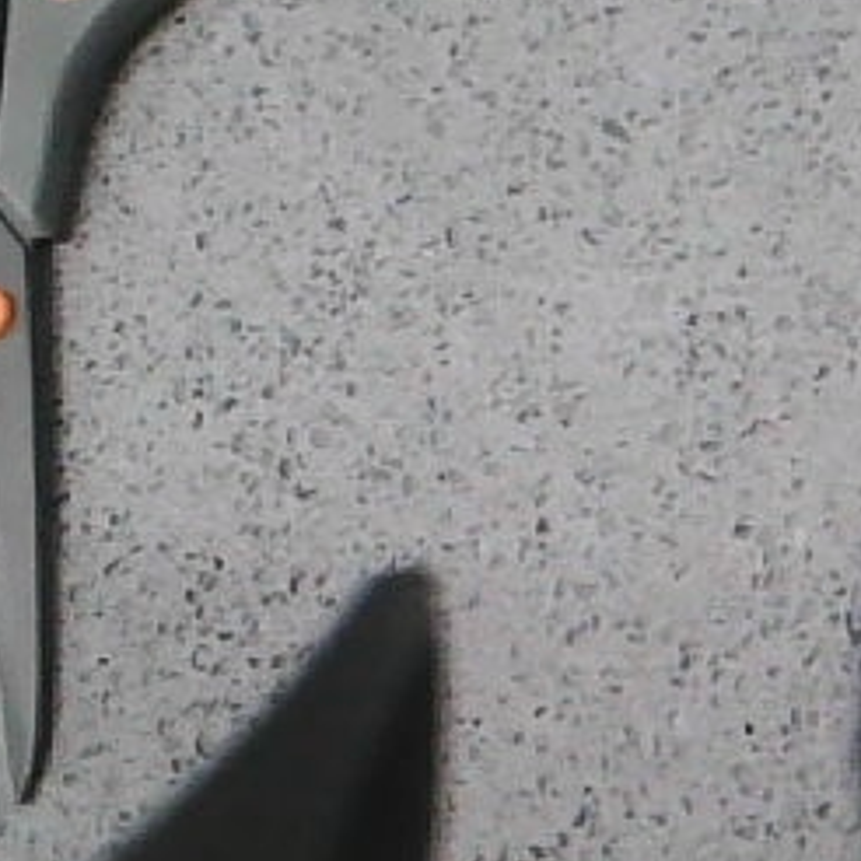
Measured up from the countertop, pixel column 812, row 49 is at 0.0 in.
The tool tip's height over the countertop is 4.8 in.
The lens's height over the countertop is 9.3 in.
